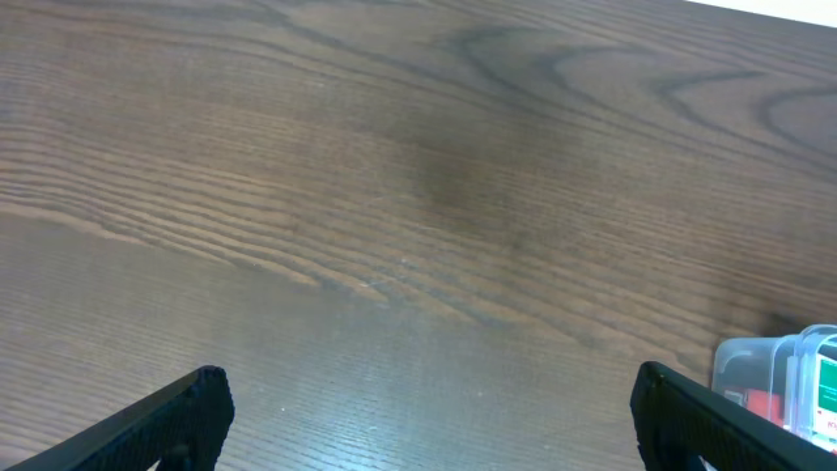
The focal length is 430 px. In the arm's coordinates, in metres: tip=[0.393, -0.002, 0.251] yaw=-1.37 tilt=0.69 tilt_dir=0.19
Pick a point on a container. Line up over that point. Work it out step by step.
Container: at (774, 377)
Spot straight below the gripper: (414, 350)
Error right in the picture ~ 0.253 m
Error up in the picture ~ -0.015 m
Picture right, in the arm's axes = (cos(yaw), sin(yaw)) = (cos(-1.37), sin(-1.37)) = (0.199, -0.980)
Picture up, in the arm's axes = (-sin(yaw), cos(yaw)) = (0.980, 0.199)
Move = error right * picture right + error up * picture up = 0.253 * (0.199, -0.980) + (-0.015) * (0.980, 0.199) = (0.036, -0.251) m
Target = tip + move = (0.393, -0.002) + (0.036, -0.251) = (0.429, -0.253) m
Distance to move = sqrt(0.036**2 + (-0.251)**2) = 0.254 m
Lined up before moving (within 0.02 m)? 0.254 >= 0.02, so no
